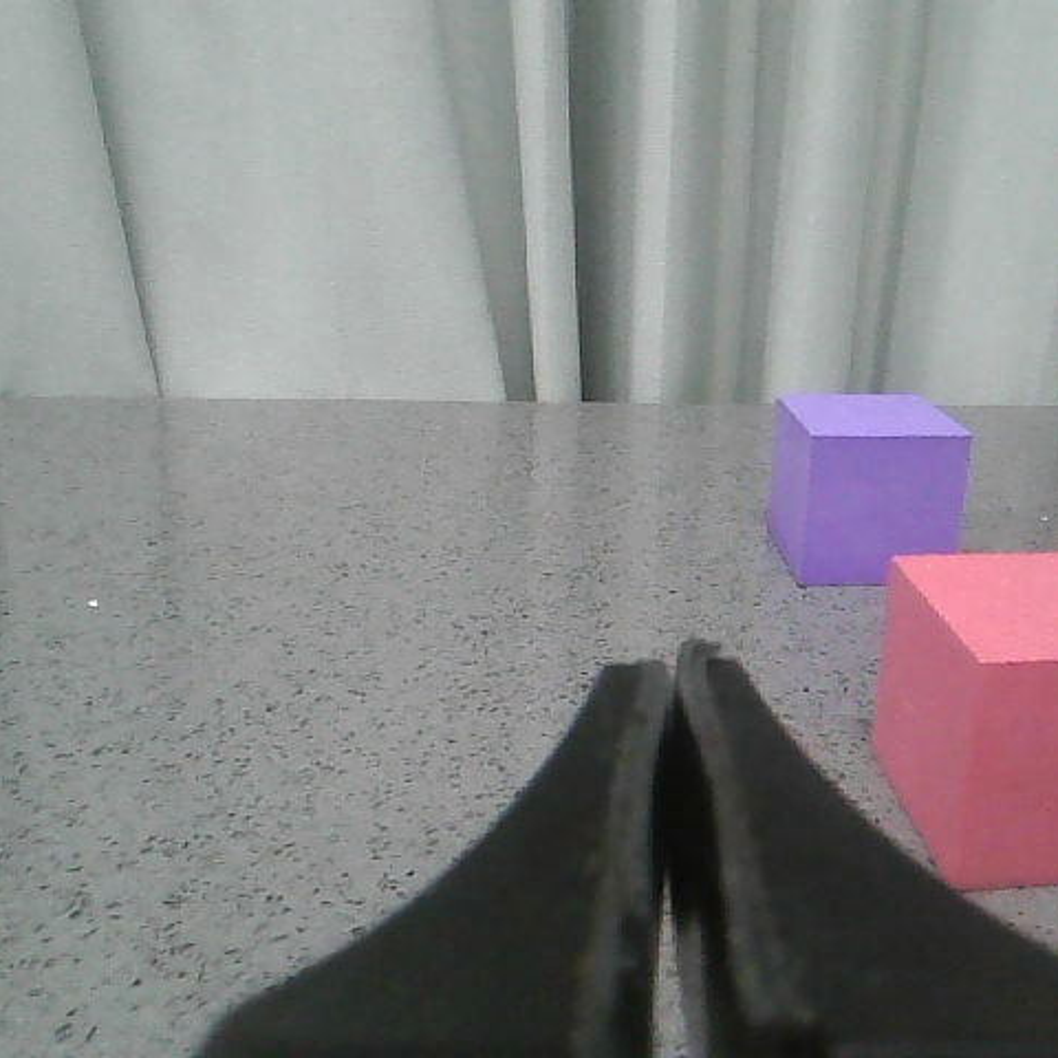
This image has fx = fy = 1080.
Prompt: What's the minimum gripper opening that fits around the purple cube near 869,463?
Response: Just about 3.0 inches.

